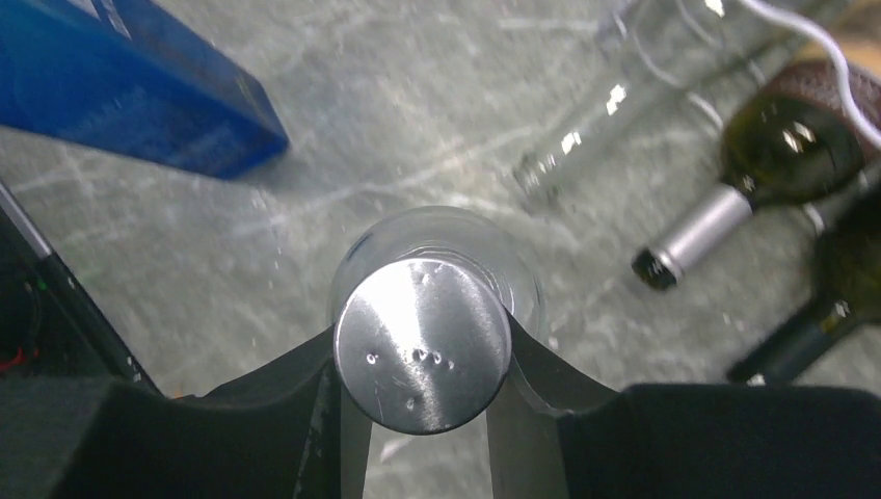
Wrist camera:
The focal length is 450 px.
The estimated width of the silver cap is 3.2 cm.
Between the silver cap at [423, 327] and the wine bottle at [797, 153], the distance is 26.5 cm.
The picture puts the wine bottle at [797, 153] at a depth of 24.7 cm.
